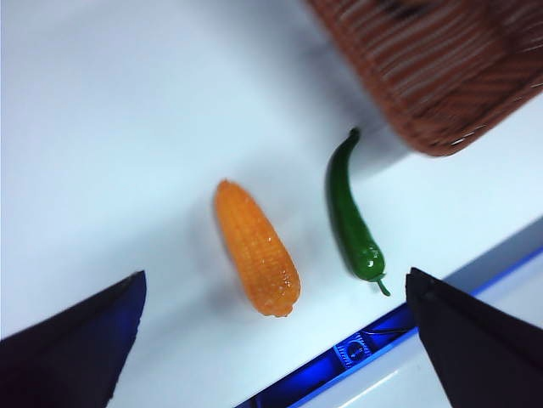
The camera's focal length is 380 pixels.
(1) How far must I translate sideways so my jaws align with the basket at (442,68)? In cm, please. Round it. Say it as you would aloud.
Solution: seventeen centimetres right
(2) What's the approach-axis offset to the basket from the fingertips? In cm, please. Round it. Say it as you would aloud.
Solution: thirty-one centimetres
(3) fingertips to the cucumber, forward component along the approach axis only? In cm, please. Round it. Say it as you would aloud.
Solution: twenty-two centimetres
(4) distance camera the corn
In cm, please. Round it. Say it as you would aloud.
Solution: thirty-two centimetres
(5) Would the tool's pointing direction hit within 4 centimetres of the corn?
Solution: nope
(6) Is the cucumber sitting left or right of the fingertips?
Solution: right
